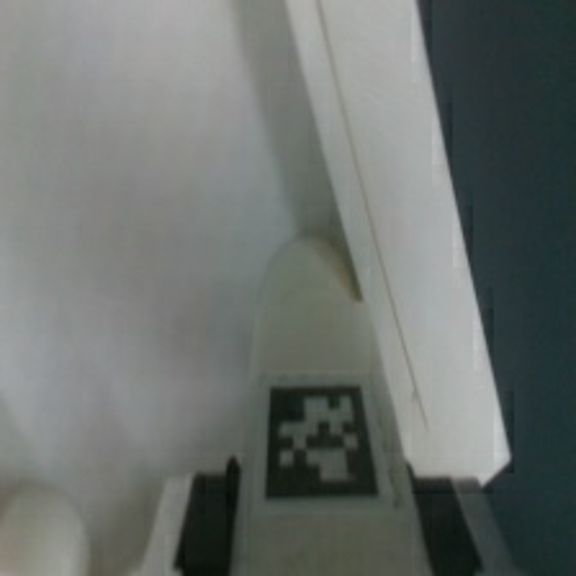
### For this image, determine the depth of the spot at (371, 122). No need to be exact.
0.10 m.

### What distance separates the spot at (6, 150) from the camera? No need to be exact.
0.13 m.

### What depth would a depth sensor at the camera report for the spot at (520, 253)? No need to be exact.
0.14 m.

### Estimate depth: the spot at (235, 88). No need to be exact.
0.12 m.

### depth of the spot at (70, 27)
No need to be exact.
0.12 m.

### Range to the spot at (340, 253)? No need to be exact.
0.13 m.

### camera to the spot at (248, 248) distance pls
No need to be exact.
0.14 m.

